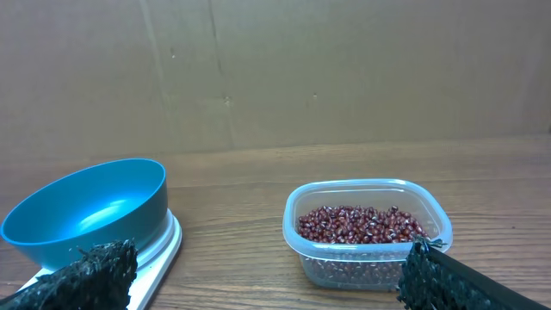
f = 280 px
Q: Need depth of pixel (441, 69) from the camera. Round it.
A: Approx. 54 centimetres.
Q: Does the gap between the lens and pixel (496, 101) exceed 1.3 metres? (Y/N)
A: N.
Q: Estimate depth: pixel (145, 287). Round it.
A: Approx. 30 centimetres.
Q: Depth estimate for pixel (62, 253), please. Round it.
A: Approx. 26 centimetres.
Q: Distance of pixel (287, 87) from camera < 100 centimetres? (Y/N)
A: Y.
